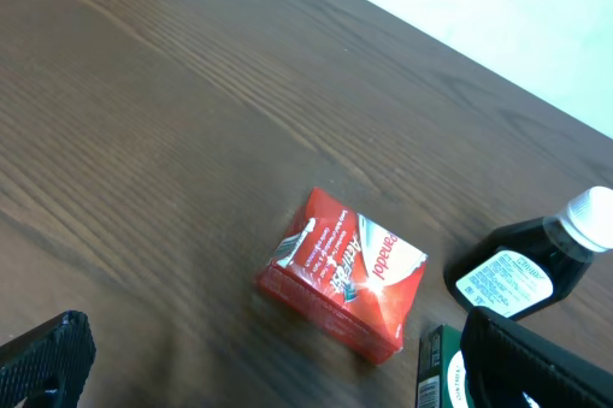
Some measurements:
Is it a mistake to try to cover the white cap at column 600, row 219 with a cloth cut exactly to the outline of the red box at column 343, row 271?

no

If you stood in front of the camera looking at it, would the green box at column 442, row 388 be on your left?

yes

